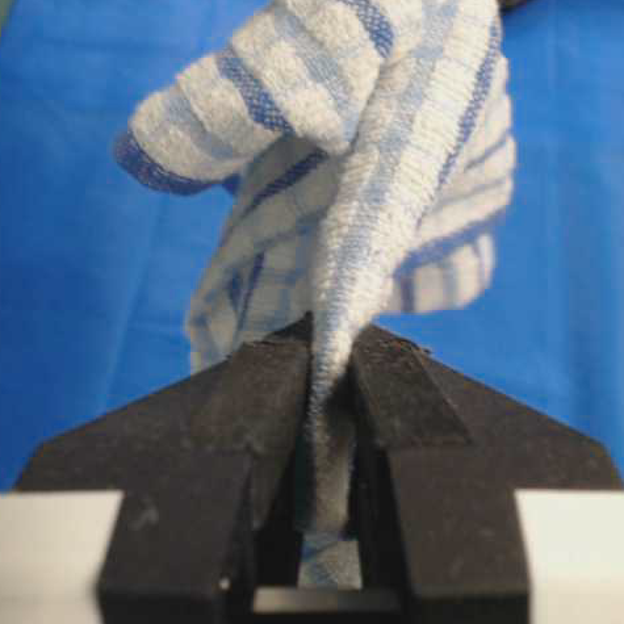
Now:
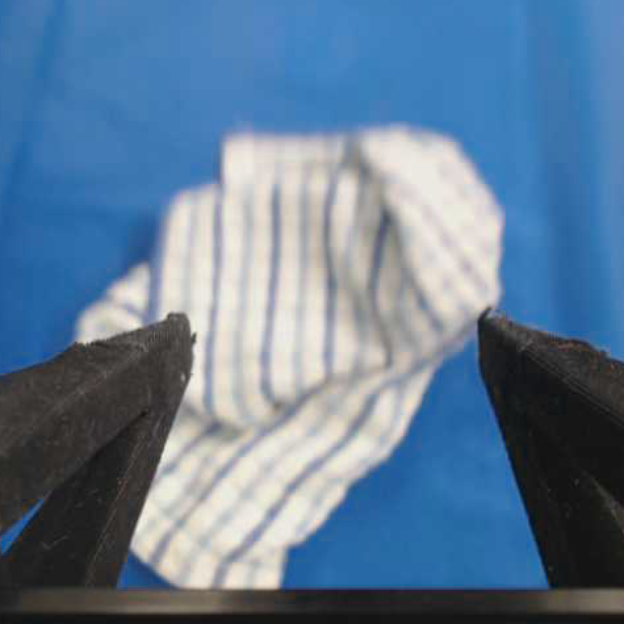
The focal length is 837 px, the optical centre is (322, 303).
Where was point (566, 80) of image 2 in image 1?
[590, 268]
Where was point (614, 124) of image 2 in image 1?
out of view
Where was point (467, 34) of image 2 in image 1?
[508, 226]
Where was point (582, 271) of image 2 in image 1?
[599, 431]
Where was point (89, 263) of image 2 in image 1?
hidden
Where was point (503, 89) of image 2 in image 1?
[537, 274]
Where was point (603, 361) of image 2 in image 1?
on the gripper
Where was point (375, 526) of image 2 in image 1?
out of view
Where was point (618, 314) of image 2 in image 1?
out of view
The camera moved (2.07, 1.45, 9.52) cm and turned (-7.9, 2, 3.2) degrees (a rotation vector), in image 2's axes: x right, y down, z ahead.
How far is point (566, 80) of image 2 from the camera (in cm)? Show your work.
Match in image 1: (590, 268)
Lens distortion: small
With the camera's turn undone = (590, 268) rotated by (7.9, -2, -3.2) degrees = (557, 138)
Parallax in y = 138 - 80 = 58 px
Pixels from centre = 138 - 303 = -165 px
Depth = (focal length * move down - pixels from centre * move ahead) / parallax = (837 * 1.45 - (-165) * 9.52) / 58 = (1213.65 - (-1570.8)) / 58 = 2784.45 / 58 = 48.0 cm
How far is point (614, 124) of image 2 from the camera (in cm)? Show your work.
Match in image 1: out of view, so can't triangulate
Depth ≈ 45.9 cm
